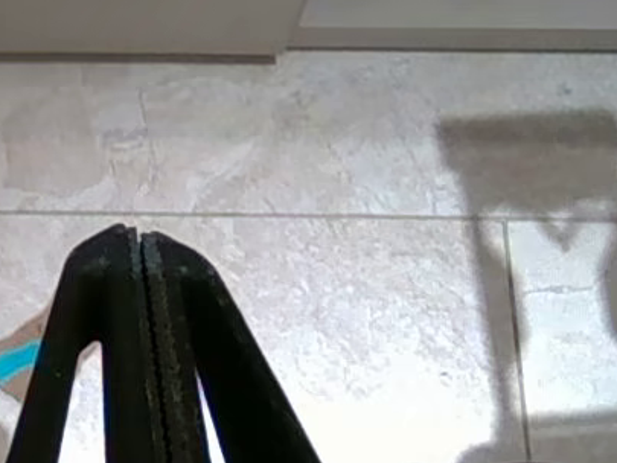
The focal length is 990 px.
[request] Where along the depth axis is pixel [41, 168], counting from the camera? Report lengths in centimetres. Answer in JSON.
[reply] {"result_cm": 76.8}
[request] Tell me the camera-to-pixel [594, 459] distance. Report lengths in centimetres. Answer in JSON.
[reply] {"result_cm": 77.8}
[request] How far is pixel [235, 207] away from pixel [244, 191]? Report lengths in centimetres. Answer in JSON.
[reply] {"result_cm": 1.6}
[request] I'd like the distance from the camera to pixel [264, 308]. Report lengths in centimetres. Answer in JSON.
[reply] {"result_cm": 76.9}
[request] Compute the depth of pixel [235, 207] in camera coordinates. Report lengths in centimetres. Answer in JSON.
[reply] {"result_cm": 78.9}
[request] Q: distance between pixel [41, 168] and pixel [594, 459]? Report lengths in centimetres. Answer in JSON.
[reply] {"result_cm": 46.1}
